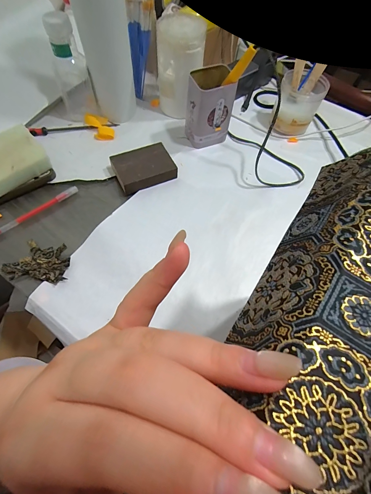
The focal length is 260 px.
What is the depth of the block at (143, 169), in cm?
46.0
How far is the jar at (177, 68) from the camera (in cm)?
49.6
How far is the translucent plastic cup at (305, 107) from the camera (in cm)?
51.5
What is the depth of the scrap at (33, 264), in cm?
37.9
